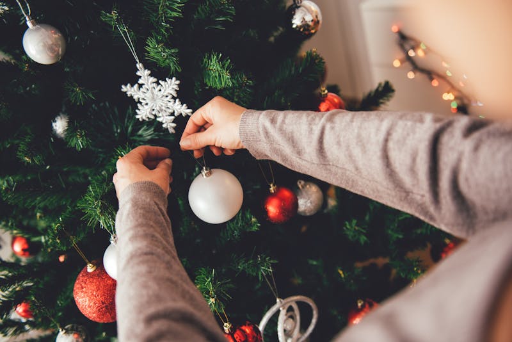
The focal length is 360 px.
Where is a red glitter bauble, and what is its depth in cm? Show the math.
Location: (96, 294)
Edges: (92, 262), (102, 322)
Size in pixels = sqrt((102 - 92)^2 + (322 - 262)^2) = 61 px
Real size: about 9.1 cm
Depth = focal length * real size / size in pixels = 360 * 9.1 / 61 = 53.7 cm
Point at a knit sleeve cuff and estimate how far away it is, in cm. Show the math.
Location: (251, 132)
Edges: (247, 109), (256, 158)
Size in pixels = sqrt((256 - 247)^2 + (158 - 109)^2) = 50 px
Real size: about 7.0 cm
Depth = focal length * real size / size in pixels = 360 * 7.0 / 50 = 50.4 cm
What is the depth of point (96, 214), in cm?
49.3
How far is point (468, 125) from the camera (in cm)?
38.7
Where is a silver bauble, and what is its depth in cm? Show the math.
Location: (216, 196)
Edges: (213, 223), (217, 168)
Size in pixels = sqrt((217 - 213)^2 + (223 - 168)^2) = 55 px
Real size: about 7.8 cm
Depth = focal length * real size / size in pixels = 360 * 7.8 / 55 = 51.1 cm
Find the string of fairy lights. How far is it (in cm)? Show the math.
Location: (433, 75)
Edges: (391, 30), (483, 116)
Size in pixels = sqrt((483 - 391)^2 + (116 - 30)^2) = 126 px
Real size: about 37.3 cm
Depth = focal length * real size / size in pixels = 360 * 37.3 / 126 = 106.6 cm
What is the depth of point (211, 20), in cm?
49.8
